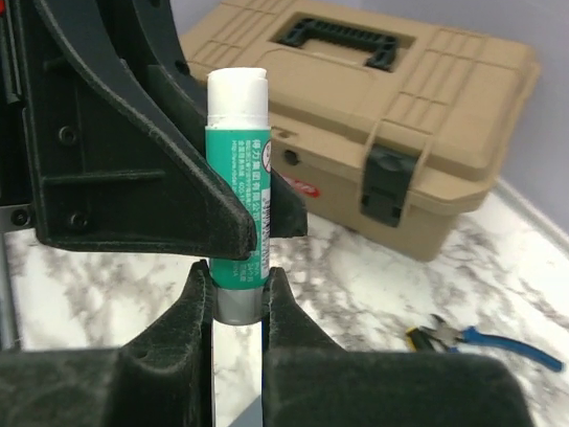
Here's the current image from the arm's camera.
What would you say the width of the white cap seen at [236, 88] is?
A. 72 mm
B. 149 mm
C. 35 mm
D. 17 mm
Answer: D. 17 mm
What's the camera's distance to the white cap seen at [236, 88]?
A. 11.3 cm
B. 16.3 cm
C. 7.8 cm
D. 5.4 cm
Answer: A. 11.3 cm
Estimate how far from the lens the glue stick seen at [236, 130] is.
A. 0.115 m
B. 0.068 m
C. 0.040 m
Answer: A. 0.115 m
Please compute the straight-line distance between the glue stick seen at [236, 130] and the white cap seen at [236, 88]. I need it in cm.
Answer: 1.1 cm.
